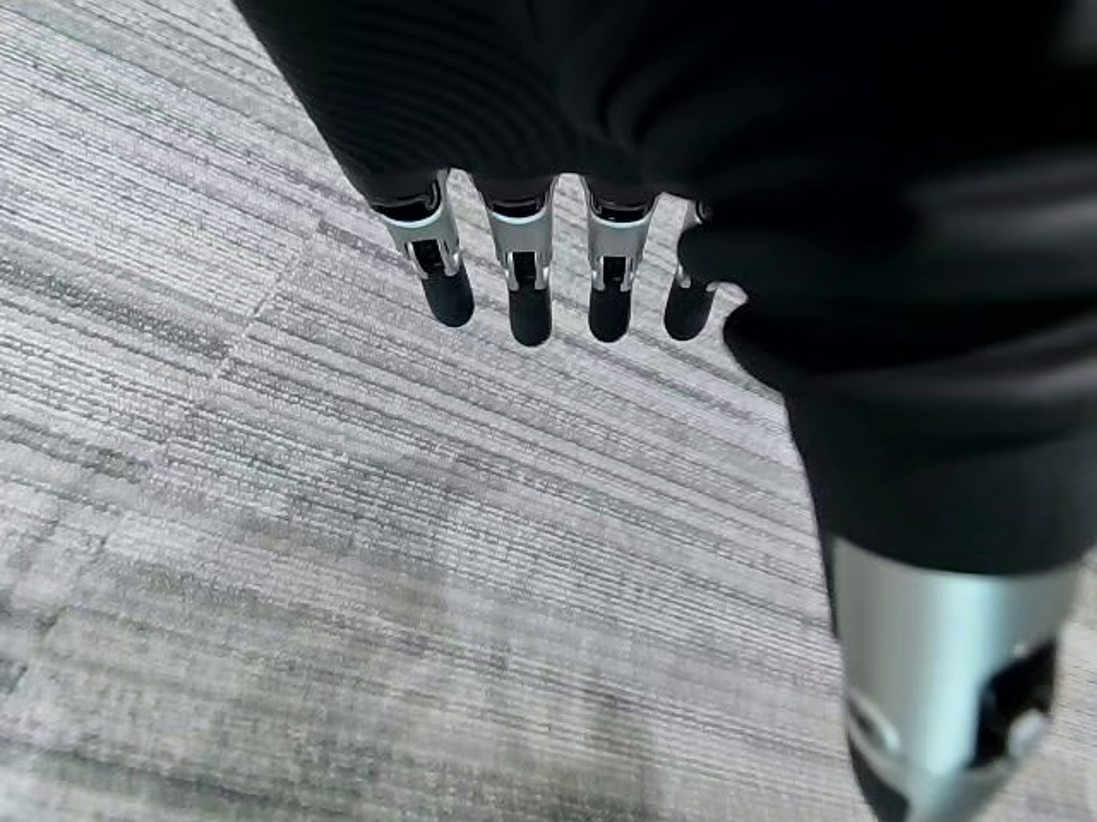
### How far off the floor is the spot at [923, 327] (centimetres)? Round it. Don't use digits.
thirty-two centimetres

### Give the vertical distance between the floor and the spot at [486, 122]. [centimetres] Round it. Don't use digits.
twenty-nine centimetres

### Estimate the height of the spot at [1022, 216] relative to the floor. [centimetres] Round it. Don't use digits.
thirty-three centimetres

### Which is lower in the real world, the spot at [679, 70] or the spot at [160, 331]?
the spot at [160, 331]

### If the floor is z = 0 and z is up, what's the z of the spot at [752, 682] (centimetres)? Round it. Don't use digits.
zero centimetres

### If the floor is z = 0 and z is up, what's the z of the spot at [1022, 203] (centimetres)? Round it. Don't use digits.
thirty-three centimetres

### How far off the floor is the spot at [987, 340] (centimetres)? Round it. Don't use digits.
thirty-two centimetres

